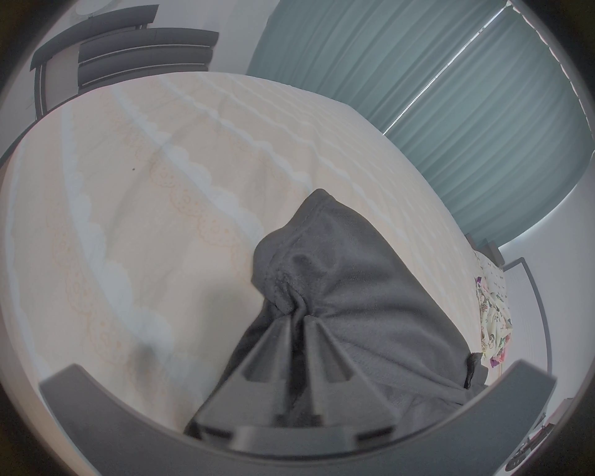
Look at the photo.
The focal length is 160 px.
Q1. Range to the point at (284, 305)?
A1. Approximately 9.9 centimeters.

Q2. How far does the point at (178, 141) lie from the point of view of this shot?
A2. It's about 10.3 centimeters away.

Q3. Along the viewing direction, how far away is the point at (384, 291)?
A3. Roughly 13.8 centimeters.

